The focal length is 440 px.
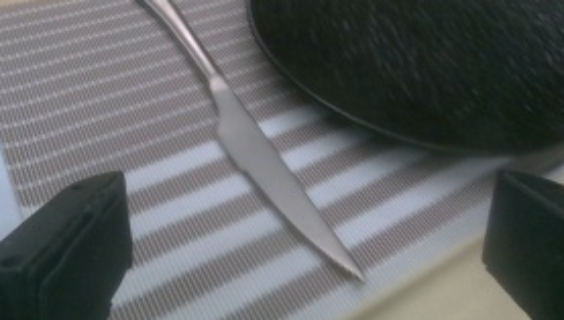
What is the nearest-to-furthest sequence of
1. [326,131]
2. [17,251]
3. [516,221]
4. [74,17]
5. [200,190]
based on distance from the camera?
[17,251]
[516,221]
[200,190]
[326,131]
[74,17]

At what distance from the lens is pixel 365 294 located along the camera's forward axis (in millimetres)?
177

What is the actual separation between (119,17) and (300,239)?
6.97 inches

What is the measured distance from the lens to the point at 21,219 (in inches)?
6.99

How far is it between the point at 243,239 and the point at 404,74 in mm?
130

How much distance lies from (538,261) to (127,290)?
0.138 metres

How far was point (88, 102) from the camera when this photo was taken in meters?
0.220

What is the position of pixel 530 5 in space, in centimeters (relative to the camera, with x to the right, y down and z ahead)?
(16.0, -10.0, 29.2)

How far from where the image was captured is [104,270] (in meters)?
0.081

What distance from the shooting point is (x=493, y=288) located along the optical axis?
183 mm

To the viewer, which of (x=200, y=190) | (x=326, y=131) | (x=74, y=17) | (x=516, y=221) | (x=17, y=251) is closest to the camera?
(x=17, y=251)

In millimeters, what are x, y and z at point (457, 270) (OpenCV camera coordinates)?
(72, 45, 183)

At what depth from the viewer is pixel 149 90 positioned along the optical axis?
0.231 meters

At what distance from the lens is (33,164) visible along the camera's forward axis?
0.636 feet

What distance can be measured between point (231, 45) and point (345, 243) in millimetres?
137

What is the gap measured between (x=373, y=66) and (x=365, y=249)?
0.352 ft

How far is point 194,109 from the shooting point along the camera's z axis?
226 mm

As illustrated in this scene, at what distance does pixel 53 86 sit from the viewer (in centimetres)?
22.4

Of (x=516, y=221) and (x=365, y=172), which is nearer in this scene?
(x=516, y=221)

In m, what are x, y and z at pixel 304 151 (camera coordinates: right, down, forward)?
(0.011, -0.004, 0.217)

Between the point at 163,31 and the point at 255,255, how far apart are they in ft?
0.501

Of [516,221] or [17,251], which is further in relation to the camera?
[516,221]
